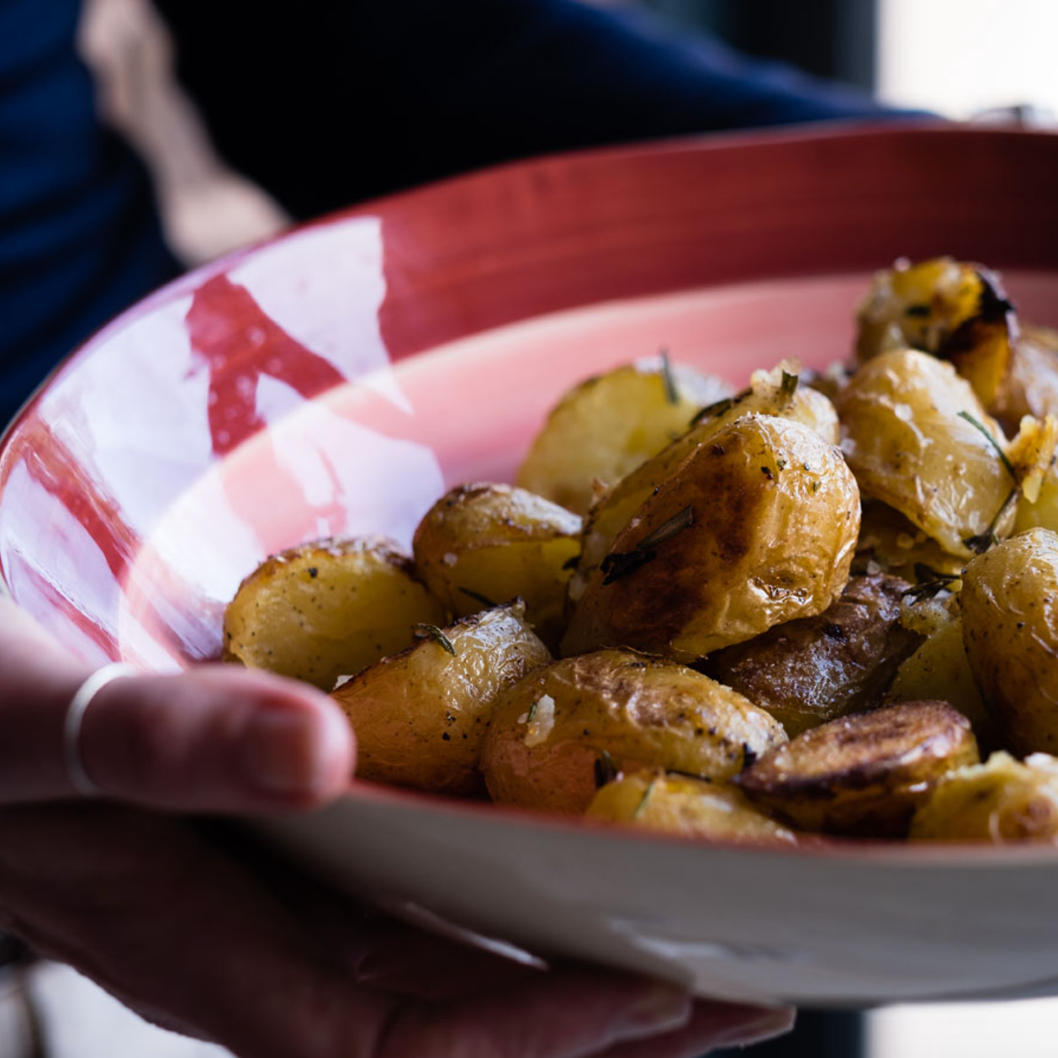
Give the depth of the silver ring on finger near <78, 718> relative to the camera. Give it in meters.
0.280 meters
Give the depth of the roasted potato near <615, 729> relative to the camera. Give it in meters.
0.307 meters
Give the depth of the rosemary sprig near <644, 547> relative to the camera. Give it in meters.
0.327 meters
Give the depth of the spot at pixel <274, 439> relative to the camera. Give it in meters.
0.438 meters
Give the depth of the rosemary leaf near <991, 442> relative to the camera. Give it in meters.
0.363 meters
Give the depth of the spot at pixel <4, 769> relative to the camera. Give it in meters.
0.291 meters
